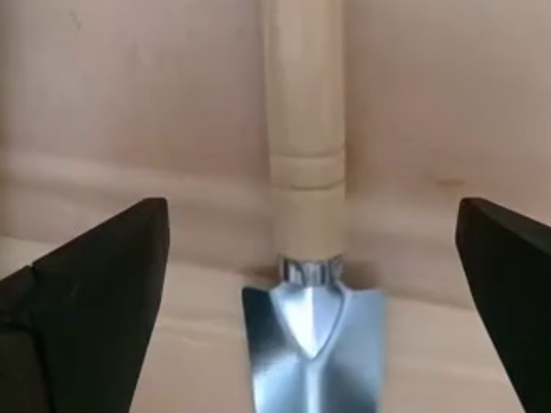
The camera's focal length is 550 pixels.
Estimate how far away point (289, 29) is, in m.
0.110
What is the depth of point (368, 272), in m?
0.132
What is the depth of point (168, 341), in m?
0.139
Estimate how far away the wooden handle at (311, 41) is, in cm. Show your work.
Physical size: about 1.6 cm
Endpoints: (265, 43), (342, 41)
Size in pixels = sqrt((342 - 265)^2 + (43 - 41)^2) = 77 px
Depth = focal length * physical size / size in pixels = 550 * 1.6 / 77 = 11.4 cm
